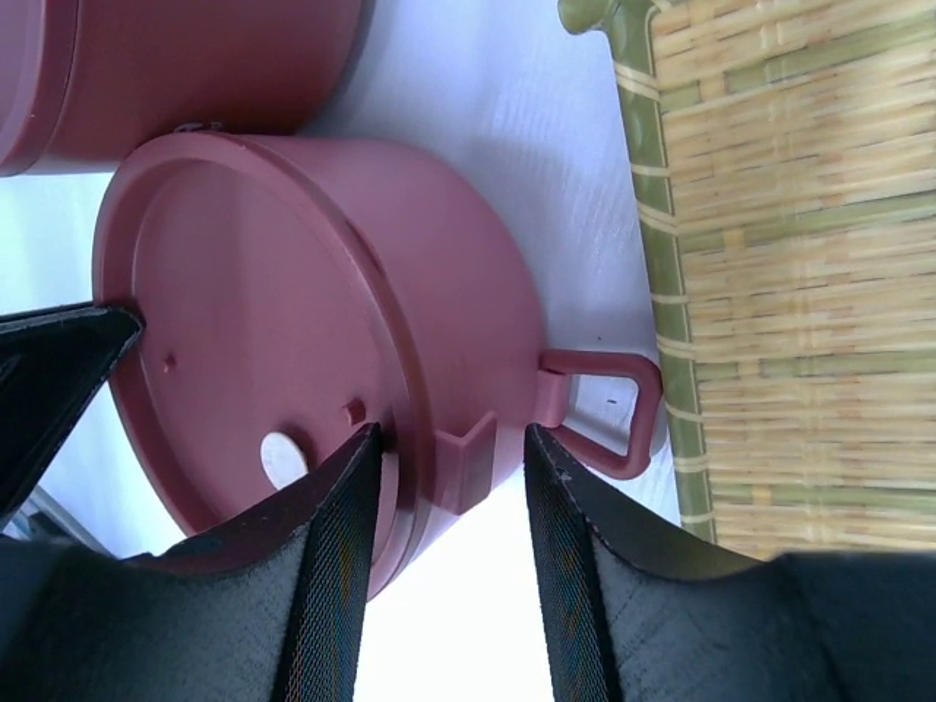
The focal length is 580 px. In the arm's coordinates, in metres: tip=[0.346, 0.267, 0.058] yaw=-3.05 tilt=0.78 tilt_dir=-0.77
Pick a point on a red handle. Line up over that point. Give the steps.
Red handle: at (632, 366)
Where the gripper would land: (453, 433)
Error right in the image ≈ 0.033 m
Error up in the image ≈ 0.013 m
Image right, in the arm's axes = (cos(yaw), sin(yaw)) = (cos(-3.05), sin(-3.05)) = (-0.996, -0.091)
Image up, in the arm's axes = (-sin(yaw), cos(yaw)) = (0.091, -0.996)
Move = error right × image right + error up × image up = 0.033 × (-0.996, -0.091) + 0.013 × (0.091, -0.996) = (-0.032, -0.016) m
Goal = tip + move = (0.346, 0.267) + (-0.032, -0.016) = (0.314, 0.251) m
Distance to move = √((-0.032)² + (-0.016)²) = 0.036 m
Already lined up (within 0.02 m)? 0.036 ≥ 0.02, so no
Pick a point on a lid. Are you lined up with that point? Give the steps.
Lid: at (37, 28)
Where the gripper would land: (453, 433)
Error right in the image ≈ -0.072 m
Error up in the image ≈ 0.092 m
Image right, in the arm's axes = (cos(yaw), sin(yaw)) = (cos(-3.05), sin(-3.05)) = (-0.996, -0.091)
Image up, in the arm's axes = (-sin(yaw), cos(yaw)) = (0.091, -0.996)
Move = error right × image right + error up × image up = -0.072 × (-0.996, -0.091) + 0.092 × (0.091, -0.996) = (0.080, -0.085) m
Goal = tip + move = (0.346, 0.267) + (0.080, -0.085) = (0.426, 0.182) m
Distance to move = √(0.080² + (-0.085)²) = 0.117 m
Lined up (within 0.02 m)? 0.117 ≥ 0.02, so no
